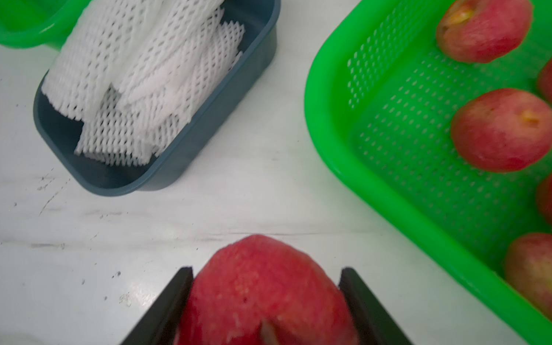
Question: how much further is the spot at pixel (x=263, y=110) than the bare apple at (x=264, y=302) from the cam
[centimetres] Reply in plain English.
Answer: In this image, the spot at pixel (x=263, y=110) is behind the bare apple at (x=264, y=302) by roughly 19.1 cm.

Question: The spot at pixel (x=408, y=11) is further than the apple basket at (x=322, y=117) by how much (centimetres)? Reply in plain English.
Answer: The camera's distance to the spot at pixel (x=408, y=11) is greater than its distance to the apple basket at (x=322, y=117) by 4.1 cm.

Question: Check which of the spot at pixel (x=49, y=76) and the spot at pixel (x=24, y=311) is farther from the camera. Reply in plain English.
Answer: Of the two, the spot at pixel (x=49, y=76) and the spot at pixel (x=24, y=311), the farther is the spot at pixel (x=24, y=311).

